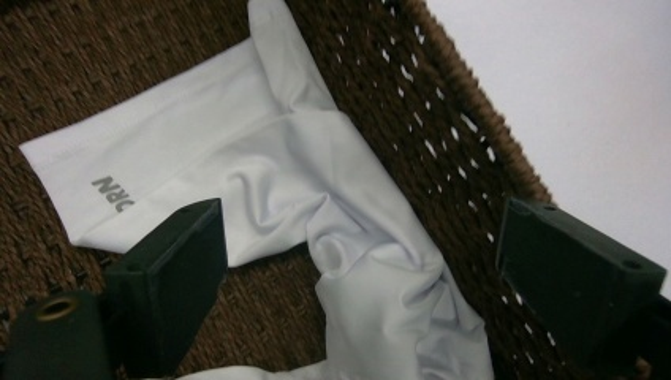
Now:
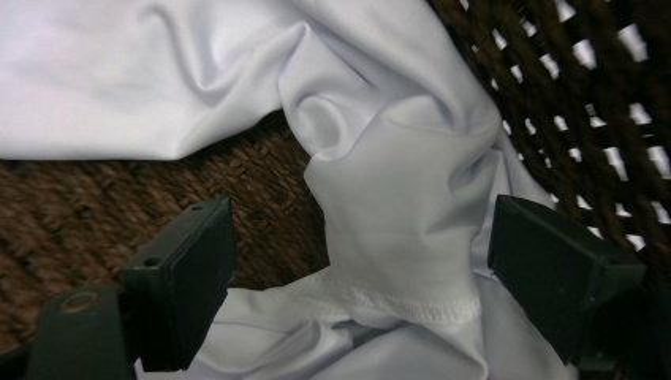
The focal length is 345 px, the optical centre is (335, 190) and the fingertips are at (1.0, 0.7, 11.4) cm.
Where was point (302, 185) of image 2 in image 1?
[313, 294]
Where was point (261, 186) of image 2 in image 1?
[284, 291]
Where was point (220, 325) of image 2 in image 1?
out of view
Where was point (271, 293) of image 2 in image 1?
[280, 375]
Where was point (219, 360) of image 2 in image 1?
out of view
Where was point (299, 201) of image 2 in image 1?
[309, 306]
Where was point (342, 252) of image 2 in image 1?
[335, 344]
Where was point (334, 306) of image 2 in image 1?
out of view
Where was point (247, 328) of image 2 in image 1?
out of view
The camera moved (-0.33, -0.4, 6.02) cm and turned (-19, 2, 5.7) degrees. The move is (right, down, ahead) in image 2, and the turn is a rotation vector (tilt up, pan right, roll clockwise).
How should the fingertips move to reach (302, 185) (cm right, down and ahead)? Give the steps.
In image 1: (313, 294)
Lens distortion: small
Corrected for the turn = (313, 294) rotated by (19, -2, -5.7) degrees = (306, 179)
Disparity in y = 179 - 185 = -6 px, too small to triangulate
Estimated depth: about 13.1 cm
Right of the camera = (x - centre x) * depth / focal length = (302 - 335) * 13.1 / 345 = -1.3 cm
Down from the camera = (y - centre y) * depth / focal length = (185 - 190) * 13.1 / 345 = -0.2 cm
Offset = (right, down, depth) - fingertips = (-1.3, -0.2, 13.1) - (1.0, 0.7, 11.4) = (-2.3, -0.9, 1.7) cm
Is that point where the fingertips would close? no
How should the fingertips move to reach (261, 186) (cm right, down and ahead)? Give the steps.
In image 1: (284, 291)
Lens distortion: small
Corrected for the turn = (284, 291) rotated by (19, -2, -5.7) degrees = (278, 179)
Disparity in x = 278 - 261 = 17 px
Pixels from centre = 278 - 335 = -57 px
Depth = (focal length * move right - pixels from centre * move ahead) / disparity = (345 * (-0.33) - (-57) * 6.02) / 17 = (-113.85 - (-343.14)) / 17 = 229.29 / 17 = 13.5 cm
Right of the camera = (x - centre x) * depth / focal length = (261 - 335) * 13.5 / 345 = -2.9 cm
Down from the camera = (y - centre y) * depth / focal length = (186 - 190) * 13.5 / 345 = -0.2 cm
Offset = (right, down, depth) - fingertips = (-2.9, -0.2, 13.5) - (1.0, 0.7, 11.4) = (-3.9, -0.9, 2.1) cm
Is that point where the fingertips would close? no
